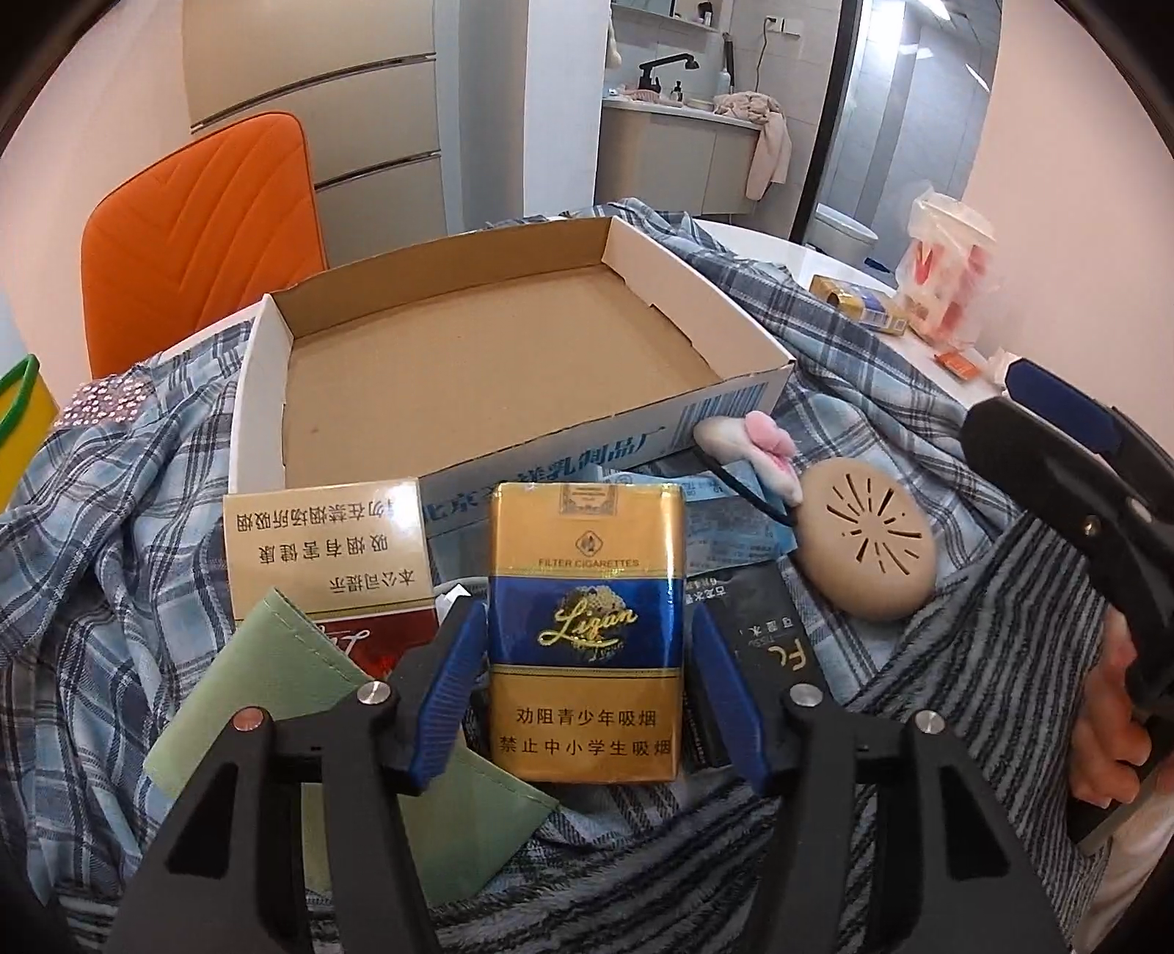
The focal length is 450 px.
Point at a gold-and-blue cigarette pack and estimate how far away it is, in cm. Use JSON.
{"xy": [585, 561], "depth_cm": 11.5}
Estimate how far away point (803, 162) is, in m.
1.323
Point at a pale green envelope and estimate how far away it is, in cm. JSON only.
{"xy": [475, 816], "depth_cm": 8.6}
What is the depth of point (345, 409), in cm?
20.4
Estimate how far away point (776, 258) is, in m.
0.392
